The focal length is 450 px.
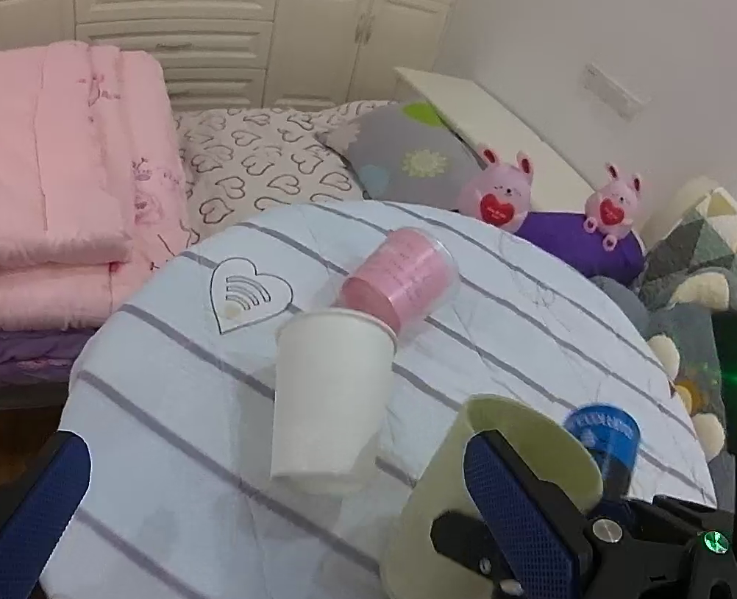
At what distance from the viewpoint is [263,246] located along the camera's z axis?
359 mm

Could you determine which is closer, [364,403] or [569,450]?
[569,450]

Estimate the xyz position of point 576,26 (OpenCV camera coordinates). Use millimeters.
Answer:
(753, -893, 1218)

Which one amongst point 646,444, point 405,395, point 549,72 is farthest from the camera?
point 549,72

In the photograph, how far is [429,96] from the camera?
143.2cm

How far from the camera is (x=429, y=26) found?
1.805 metres

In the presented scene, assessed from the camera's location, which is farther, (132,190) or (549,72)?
(549,72)

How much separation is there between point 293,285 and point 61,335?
0.521 m

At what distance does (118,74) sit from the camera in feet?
3.133

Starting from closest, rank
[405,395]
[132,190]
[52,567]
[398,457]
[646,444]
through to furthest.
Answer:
[52,567] < [398,457] < [405,395] < [646,444] < [132,190]

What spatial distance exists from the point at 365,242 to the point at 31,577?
360 mm

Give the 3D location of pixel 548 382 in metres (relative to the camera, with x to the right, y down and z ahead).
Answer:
(0.153, 0.067, 0.355)

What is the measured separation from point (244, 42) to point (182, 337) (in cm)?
169.7

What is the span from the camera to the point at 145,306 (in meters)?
0.288

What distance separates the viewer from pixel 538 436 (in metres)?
0.198

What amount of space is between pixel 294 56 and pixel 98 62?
3.085 ft

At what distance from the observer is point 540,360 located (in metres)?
0.369

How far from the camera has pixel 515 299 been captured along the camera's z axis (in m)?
0.412

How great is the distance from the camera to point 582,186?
1.312 metres

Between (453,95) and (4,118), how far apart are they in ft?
4.612

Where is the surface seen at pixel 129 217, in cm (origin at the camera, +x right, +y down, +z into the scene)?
(-37.8, -13.5, 64.7)

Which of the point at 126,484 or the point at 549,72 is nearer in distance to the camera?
the point at 126,484

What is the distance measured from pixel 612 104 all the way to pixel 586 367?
3.909 ft
